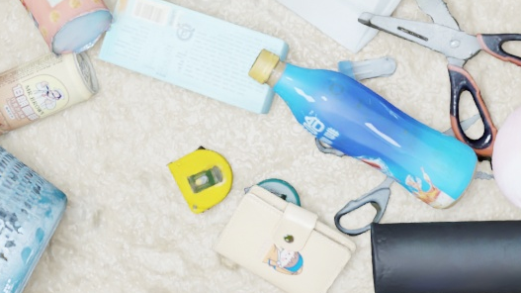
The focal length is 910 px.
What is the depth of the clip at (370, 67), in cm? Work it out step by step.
Edges: (338, 71), (396, 66)
Real span: about 5.6 cm
Apparent span = sqrt((396 - 338)^2 + (71 - 66)^2) = 58 px
Distance = focal length * real span / apparent span = 910 * 5.6 / 58 = 87.9 cm
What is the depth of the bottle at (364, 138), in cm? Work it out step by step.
Edges: (252, 63), (465, 189)
Real span: about 22.6 cm
Apparent span = sqrt((465 - 252)^2 + (189 - 63)^2) = 247 px
Distance = focal length * real span / apparent span = 910 * 22.6 / 247 = 83.3 cm
